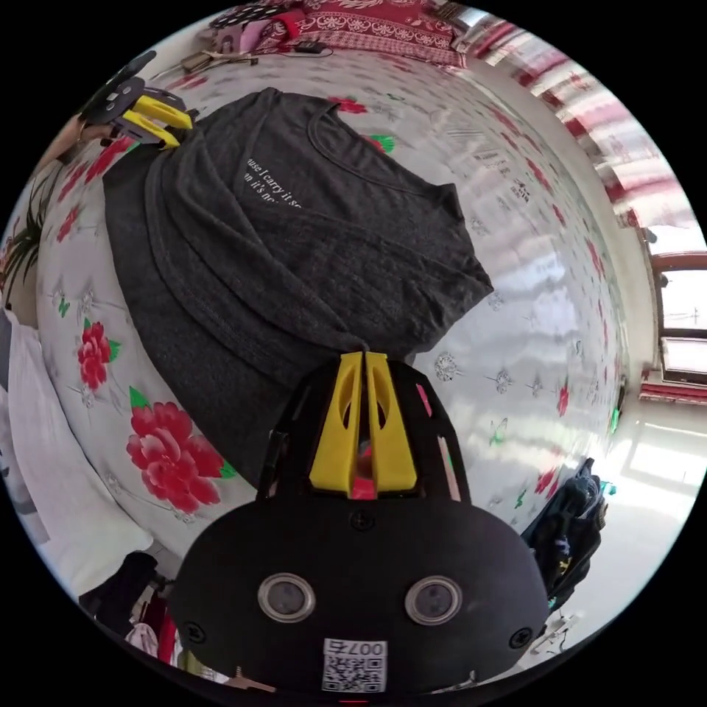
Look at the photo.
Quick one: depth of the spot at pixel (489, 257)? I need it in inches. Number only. 10.7
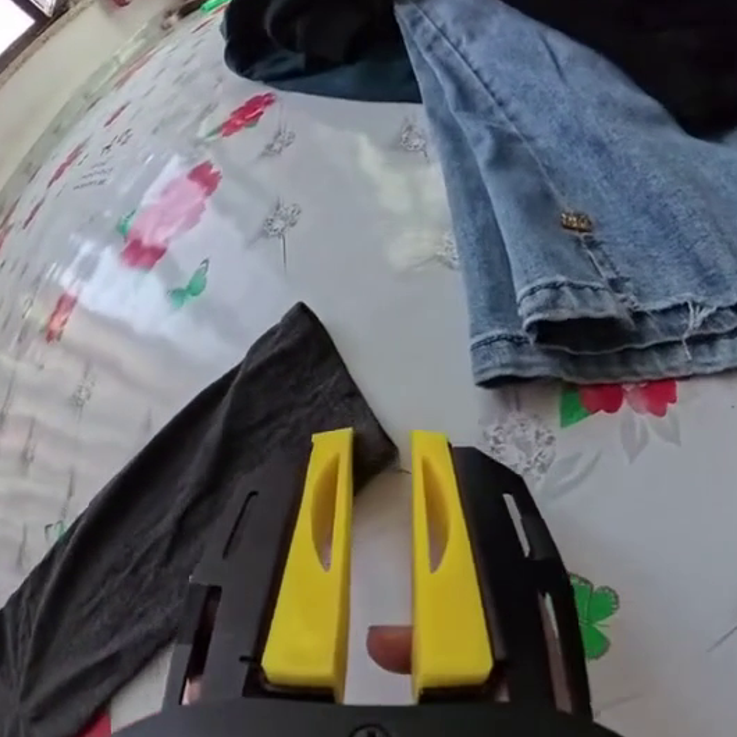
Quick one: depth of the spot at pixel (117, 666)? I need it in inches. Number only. 8.5
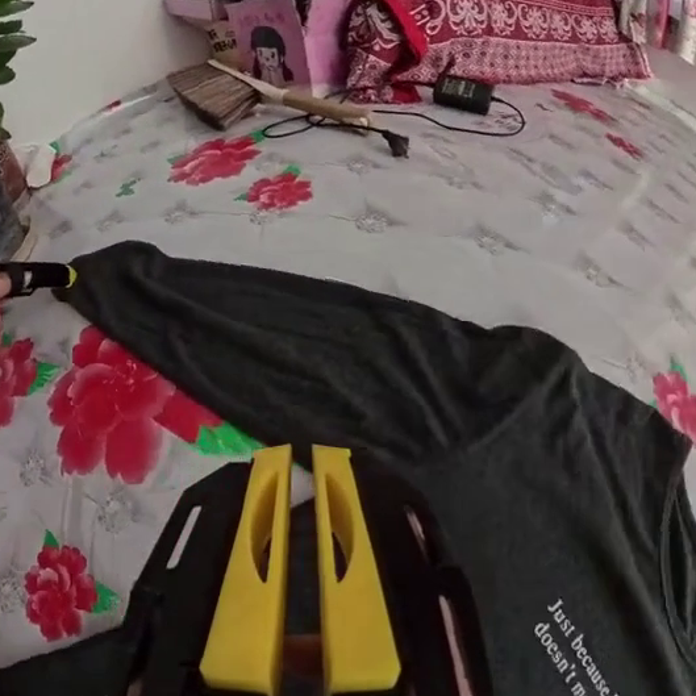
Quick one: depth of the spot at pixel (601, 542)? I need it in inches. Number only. 8.7
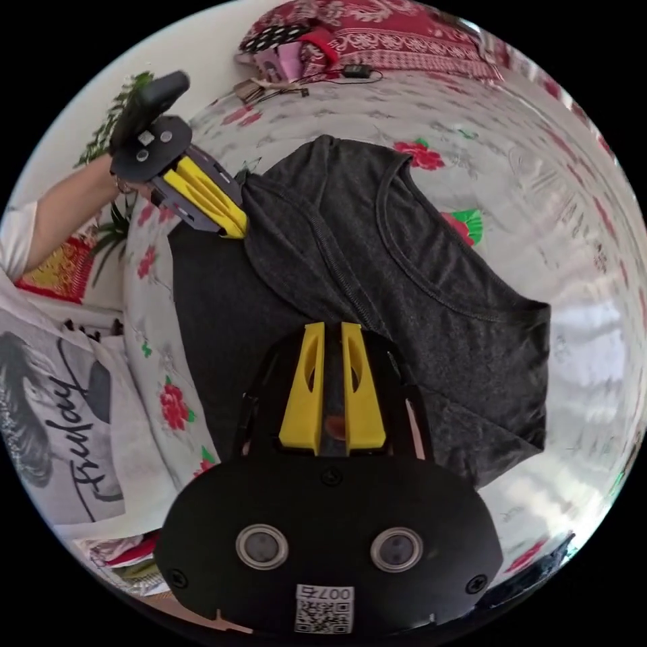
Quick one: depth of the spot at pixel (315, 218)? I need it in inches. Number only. 8.4
